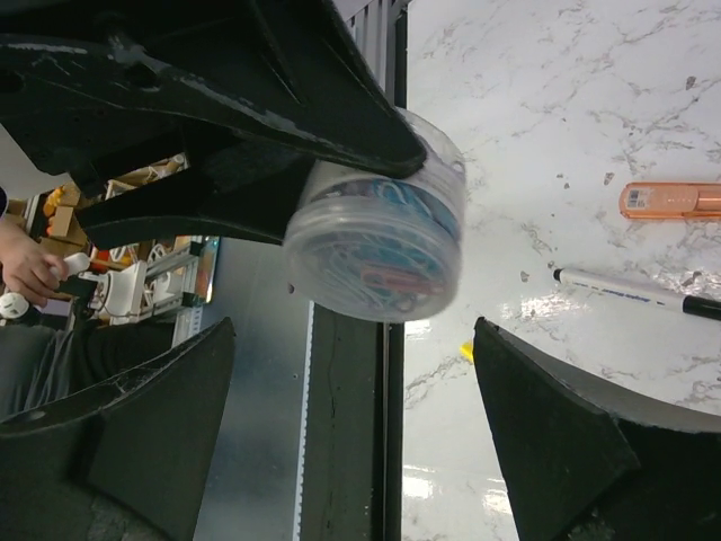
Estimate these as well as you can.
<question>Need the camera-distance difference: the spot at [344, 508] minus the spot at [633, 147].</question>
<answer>13.0 centimeters</answer>
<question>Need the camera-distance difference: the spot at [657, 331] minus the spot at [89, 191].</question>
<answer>13.2 centimeters</answer>
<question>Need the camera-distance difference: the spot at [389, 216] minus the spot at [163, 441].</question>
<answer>2.8 centimeters</answer>
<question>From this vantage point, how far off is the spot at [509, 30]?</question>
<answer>46.5 centimeters</answer>
